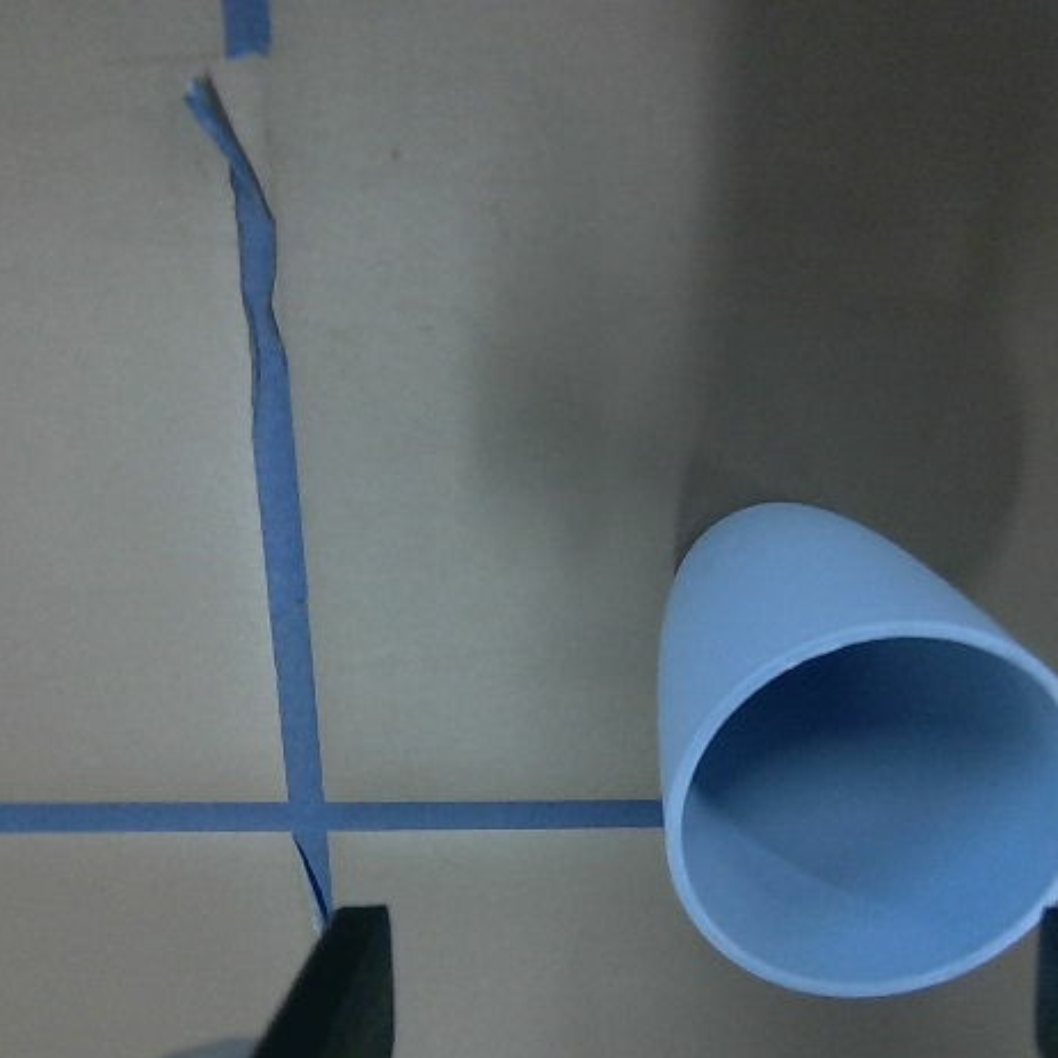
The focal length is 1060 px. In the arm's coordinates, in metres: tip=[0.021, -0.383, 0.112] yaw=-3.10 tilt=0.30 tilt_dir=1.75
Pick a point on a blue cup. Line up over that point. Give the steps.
Blue cup: at (880, 766)
Spot straight below the gripper: (655, 616)
Gap right in the picture ~ 0.052 m
Gap up in the picture ~ -0.029 m
Picture right, in the arm's axes = (cos(yaw), sin(yaw)) = (cos(-3.10), sin(-3.10)) = (-0.999, -0.042)
Picture up, in the arm's axes = (-sin(yaw), cos(yaw)) = (0.042, -0.999)
Move = gap right * picture right + gap up * picture up = 0.052 * (-0.999, -0.042) + (-0.029) * (0.042, -0.999) = (-0.053, 0.027) m
Goal = tip + move = (0.021, -0.383) + (-0.053, 0.027) = (-0.032, -0.356) m
Length of the move = sqrt((-0.053)**2 + 0.027**2) = 0.059 m
Already lined up (within 0.02 m)? 0.059 >= 0.02, so no
